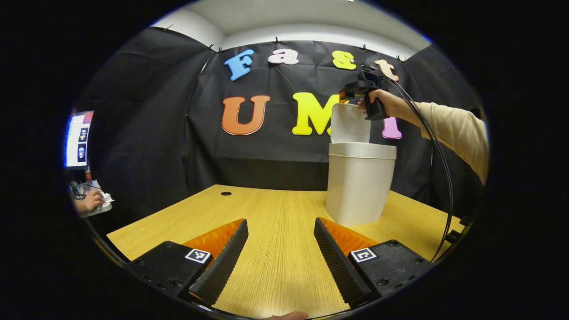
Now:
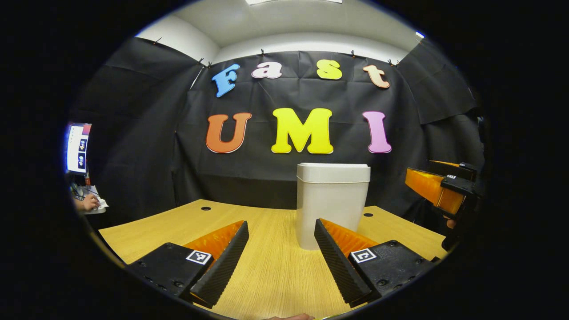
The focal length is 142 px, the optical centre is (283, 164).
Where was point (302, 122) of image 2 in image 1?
[322, 106]
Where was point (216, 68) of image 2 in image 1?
[227, 54]
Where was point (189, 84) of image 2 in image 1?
[199, 68]
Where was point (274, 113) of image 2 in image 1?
[294, 96]
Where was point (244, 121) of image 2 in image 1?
[262, 103]
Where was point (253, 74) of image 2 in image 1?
[269, 59]
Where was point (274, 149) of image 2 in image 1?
[294, 131]
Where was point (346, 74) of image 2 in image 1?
[360, 66]
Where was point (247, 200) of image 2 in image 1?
[267, 182]
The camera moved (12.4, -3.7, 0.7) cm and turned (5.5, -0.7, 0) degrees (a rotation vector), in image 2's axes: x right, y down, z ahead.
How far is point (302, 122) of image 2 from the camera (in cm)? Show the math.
In image 1: (322, 106)
Lens distortion: too large to triangulate
Estimated depth ~ 76.1 cm
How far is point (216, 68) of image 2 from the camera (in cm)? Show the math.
In image 1: (227, 54)
Lens distortion: too large to triangulate
Estimated depth ~ 82.2 cm
